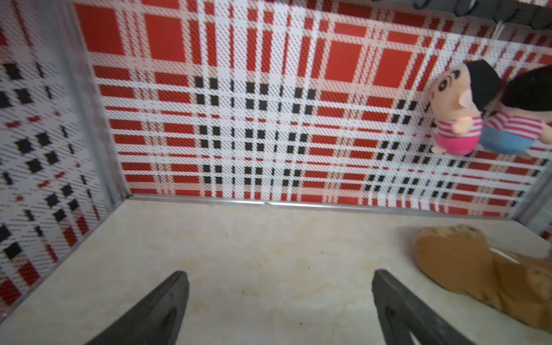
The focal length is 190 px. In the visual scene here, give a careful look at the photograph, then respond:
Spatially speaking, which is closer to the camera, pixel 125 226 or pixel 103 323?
pixel 103 323

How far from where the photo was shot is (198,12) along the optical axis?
365 millimetres

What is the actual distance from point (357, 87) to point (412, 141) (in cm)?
22.5

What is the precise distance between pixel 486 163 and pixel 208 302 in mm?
799

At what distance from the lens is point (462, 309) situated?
339 millimetres

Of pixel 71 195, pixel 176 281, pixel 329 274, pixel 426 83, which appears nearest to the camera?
pixel 176 281

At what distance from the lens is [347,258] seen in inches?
15.92

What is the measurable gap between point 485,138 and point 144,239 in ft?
2.623

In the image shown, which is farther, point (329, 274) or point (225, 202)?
point (225, 202)

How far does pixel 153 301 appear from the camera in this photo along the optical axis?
7.3 cm

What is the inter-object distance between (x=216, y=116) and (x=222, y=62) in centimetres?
11.1

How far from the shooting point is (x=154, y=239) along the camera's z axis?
39.3 centimetres

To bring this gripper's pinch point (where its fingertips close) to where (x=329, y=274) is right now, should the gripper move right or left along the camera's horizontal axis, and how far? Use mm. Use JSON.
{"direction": "right", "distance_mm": 95}

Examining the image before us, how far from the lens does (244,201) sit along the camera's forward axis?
0.543 metres

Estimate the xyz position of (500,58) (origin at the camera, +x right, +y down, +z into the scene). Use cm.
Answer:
(50.3, -23.8, 43.8)

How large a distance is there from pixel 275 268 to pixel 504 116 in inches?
23.63

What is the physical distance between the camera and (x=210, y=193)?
22.17 inches

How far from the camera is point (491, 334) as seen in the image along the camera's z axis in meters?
0.309

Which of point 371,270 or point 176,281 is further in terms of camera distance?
point 371,270

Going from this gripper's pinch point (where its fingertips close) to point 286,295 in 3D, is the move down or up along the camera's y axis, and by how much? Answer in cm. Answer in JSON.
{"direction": "down", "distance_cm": 14.7}

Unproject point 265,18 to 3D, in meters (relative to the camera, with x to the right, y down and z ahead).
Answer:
(-0.027, -0.277, 0.378)

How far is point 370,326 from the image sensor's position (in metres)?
0.300

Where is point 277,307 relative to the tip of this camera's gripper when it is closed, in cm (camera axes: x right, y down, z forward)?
(-0.2, 15.3, 21.4)

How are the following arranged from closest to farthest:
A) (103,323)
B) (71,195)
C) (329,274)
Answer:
(103,323) < (329,274) < (71,195)

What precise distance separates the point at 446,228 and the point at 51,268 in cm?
73.1

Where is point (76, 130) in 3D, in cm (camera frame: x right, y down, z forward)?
(-42.0, -7.8, 40.2)

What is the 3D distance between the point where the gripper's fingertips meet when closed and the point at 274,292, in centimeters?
27.4
